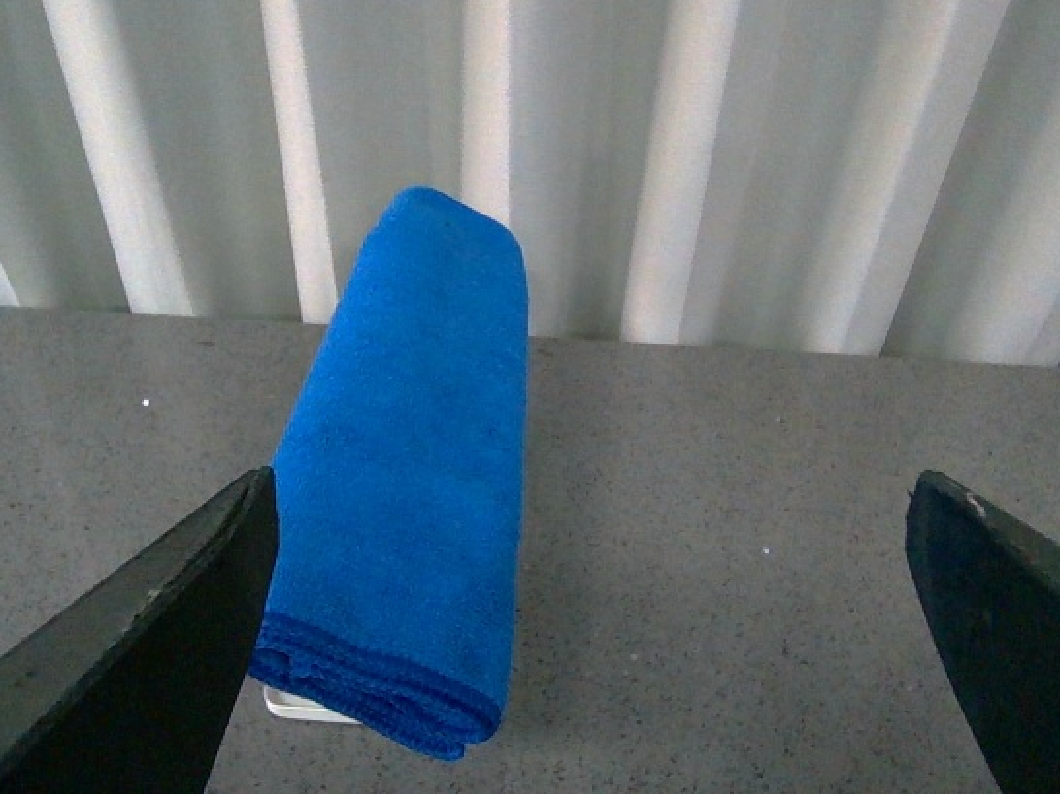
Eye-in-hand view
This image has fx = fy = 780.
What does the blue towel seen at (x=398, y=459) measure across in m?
0.110 metres
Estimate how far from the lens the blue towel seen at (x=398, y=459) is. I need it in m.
0.328 metres
